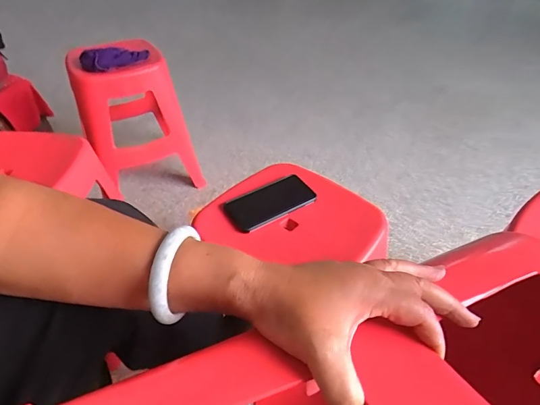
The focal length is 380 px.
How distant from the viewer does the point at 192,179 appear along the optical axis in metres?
1.441

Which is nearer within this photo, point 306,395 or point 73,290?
point 73,290

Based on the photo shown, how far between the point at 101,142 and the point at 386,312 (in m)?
1.218

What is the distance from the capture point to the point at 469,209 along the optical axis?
1.294 m

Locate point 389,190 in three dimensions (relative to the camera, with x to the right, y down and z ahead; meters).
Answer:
(0.428, -0.042, 1.364)

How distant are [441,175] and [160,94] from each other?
3.468 feet

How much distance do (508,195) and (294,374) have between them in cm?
130.9

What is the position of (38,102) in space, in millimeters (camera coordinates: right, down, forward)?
(-998, -433, 1639)

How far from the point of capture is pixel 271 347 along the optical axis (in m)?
0.255

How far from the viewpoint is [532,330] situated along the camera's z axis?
1.434 ft

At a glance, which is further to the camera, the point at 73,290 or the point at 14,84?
the point at 14,84

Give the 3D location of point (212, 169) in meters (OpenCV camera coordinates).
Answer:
(-0.240, -0.138, 1.599)

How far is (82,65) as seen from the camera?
3.715 ft

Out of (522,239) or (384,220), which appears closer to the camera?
(522,239)

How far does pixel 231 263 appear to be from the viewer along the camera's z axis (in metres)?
0.274

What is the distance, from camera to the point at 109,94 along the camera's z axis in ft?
3.819

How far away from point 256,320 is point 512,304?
1.154 ft

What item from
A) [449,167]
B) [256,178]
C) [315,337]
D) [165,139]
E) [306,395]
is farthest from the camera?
[449,167]

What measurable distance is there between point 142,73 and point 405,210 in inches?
38.28

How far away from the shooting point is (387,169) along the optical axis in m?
1.515

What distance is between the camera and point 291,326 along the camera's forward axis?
241mm

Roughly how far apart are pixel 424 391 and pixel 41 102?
1.865 m

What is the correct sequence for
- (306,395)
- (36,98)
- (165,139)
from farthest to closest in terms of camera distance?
(36,98), (165,139), (306,395)
